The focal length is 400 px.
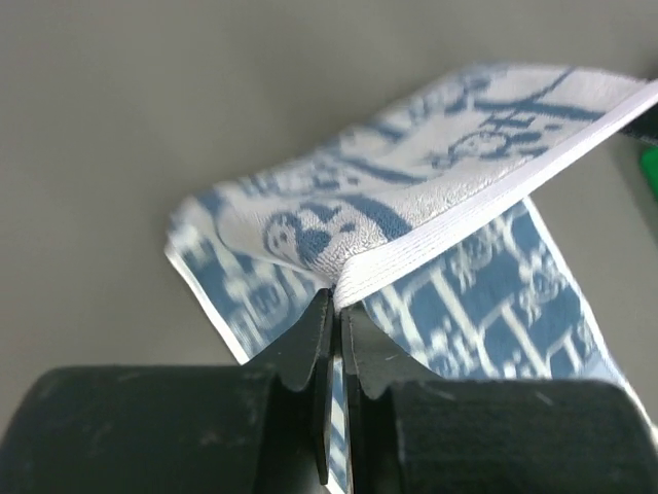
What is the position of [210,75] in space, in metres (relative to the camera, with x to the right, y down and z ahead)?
(-0.079, -0.109, 0.253)

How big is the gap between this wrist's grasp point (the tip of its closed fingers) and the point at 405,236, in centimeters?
3.5

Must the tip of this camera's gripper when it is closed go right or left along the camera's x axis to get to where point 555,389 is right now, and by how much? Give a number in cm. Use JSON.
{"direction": "right", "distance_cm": 1.7}

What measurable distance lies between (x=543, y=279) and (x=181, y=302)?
10.74 inches

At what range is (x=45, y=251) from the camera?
211mm

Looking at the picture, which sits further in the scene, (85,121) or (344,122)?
(344,122)

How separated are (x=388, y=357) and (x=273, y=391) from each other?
0.159 ft

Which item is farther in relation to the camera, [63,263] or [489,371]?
[489,371]

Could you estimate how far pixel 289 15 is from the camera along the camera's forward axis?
0.911 ft

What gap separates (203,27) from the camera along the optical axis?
10.07 inches

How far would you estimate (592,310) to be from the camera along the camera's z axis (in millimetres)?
339

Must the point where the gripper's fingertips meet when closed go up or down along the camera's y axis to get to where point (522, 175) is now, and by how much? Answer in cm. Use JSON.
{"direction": "up", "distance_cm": 4.8}

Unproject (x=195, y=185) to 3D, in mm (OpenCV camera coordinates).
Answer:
(-83, -37, 242)

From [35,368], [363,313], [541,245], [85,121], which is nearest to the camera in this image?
[363,313]

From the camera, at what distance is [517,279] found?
31.4 cm

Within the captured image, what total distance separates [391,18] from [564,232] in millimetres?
226

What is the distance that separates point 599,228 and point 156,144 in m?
0.364

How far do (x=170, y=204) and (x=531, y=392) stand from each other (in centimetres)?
23.5

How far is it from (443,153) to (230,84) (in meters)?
0.145

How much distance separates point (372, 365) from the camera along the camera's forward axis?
8.0cm

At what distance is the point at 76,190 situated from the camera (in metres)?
0.220

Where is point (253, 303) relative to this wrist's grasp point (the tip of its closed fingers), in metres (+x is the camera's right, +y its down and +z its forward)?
(-0.050, 0.015, 0.096)

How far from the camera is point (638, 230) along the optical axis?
0.372 m

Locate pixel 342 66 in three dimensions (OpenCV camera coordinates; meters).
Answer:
(0.006, -0.130, 0.287)

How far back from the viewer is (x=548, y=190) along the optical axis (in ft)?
1.112

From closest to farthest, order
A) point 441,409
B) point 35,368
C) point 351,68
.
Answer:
point 441,409, point 35,368, point 351,68

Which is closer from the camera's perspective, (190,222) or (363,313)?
(363,313)
